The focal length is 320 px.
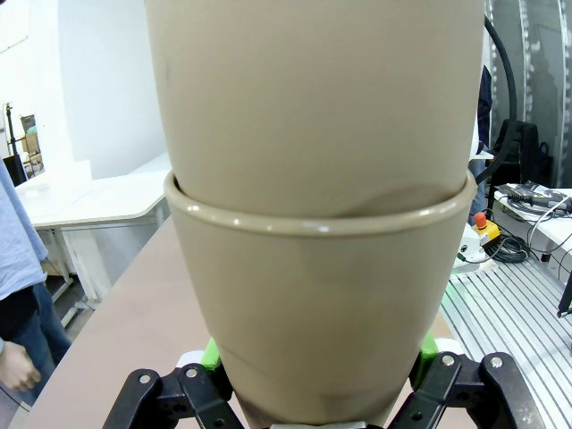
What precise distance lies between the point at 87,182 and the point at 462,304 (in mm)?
1581

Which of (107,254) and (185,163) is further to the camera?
(107,254)

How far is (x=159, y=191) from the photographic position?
124.7 cm

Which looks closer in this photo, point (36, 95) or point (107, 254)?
point (36, 95)

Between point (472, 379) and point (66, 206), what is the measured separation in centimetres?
150.2

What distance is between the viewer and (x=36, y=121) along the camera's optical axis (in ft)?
4.785

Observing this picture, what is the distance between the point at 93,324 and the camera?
487 millimetres

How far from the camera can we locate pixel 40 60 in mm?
1320

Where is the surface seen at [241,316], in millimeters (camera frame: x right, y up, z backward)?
(-11, -23, -73)

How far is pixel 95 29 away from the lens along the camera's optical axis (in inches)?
65.81

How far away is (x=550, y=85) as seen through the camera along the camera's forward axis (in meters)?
2.217

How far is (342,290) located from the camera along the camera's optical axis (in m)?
0.063

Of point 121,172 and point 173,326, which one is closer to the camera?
point 173,326

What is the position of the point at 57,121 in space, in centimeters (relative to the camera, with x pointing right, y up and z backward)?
(-133.8, 57.9, -149.2)

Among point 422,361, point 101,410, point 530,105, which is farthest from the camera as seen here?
point 530,105

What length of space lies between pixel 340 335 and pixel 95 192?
1578 mm

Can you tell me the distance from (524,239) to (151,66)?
3.079m

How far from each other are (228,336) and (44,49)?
2.114m

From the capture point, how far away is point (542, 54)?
7.247ft

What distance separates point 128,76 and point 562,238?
2.847 meters

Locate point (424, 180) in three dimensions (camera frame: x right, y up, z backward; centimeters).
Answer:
(2.6, 0.8, -5.7)

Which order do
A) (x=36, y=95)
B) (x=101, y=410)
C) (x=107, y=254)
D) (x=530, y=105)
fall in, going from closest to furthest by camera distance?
(x=101, y=410), (x=36, y=95), (x=107, y=254), (x=530, y=105)

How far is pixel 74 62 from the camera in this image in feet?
4.992
